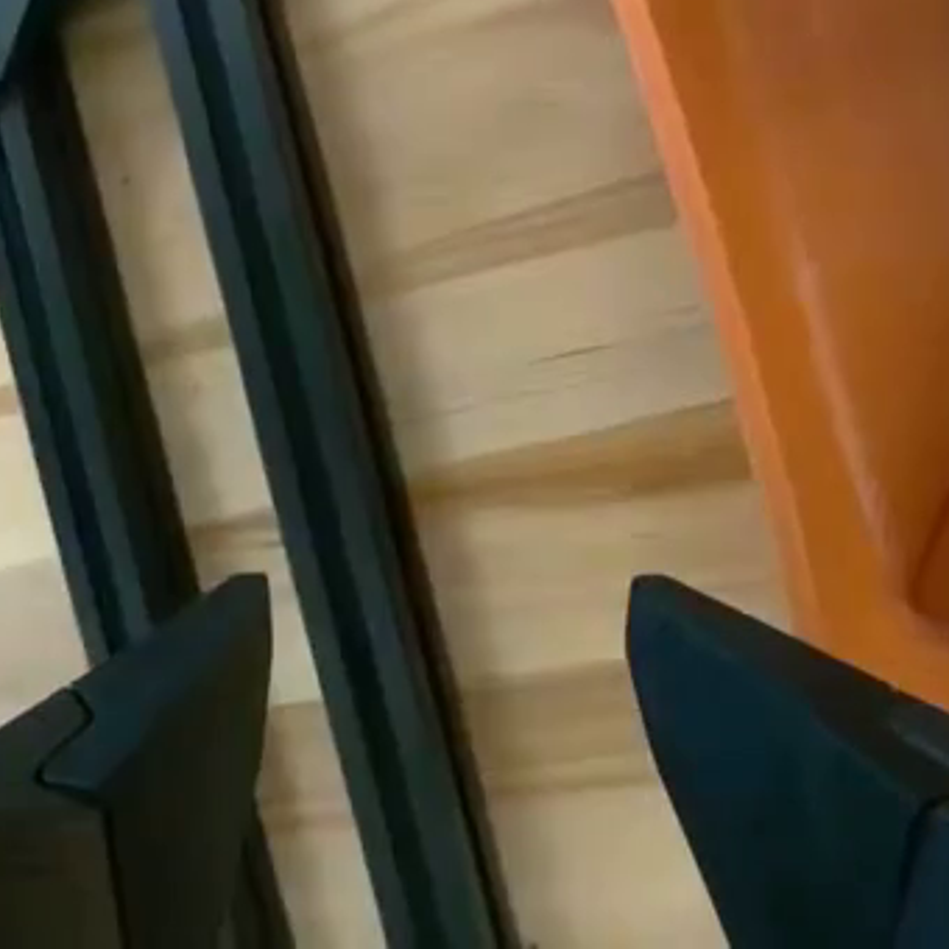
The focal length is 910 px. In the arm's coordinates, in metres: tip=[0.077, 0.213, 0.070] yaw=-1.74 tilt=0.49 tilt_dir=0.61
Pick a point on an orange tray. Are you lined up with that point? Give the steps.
Orange tray: at (894, 87)
Spot straight below the gripper: (553, 549)
Offset right in the image ≈ 0.058 m
Offset up in the image ≈ 0.078 m
Image right, in the arm's axes = (cos(yaw), sin(yaw)) = (cos(-1.74), sin(-1.74)) = (-0.168, -0.986)
Image up, in the arm's axes = (-sin(yaw), cos(yaw)) = (0.986, -0.168)
Move = offset right * image right + offset up * image up = 0.058 * (-0.168, -0.986) + 0.078 * (0.986, -0.168) = (0.067, -0.070) m
Target = tip + move = (0.077, 0.213) + (0.067, -0.070) = (0.144, 0.143) m
Distance to move = sqrt(0.067^2 + (-0.070)^2) = 0.097 m
Lined up (within 0.02 m)? 0.097 >= 0.02, so no
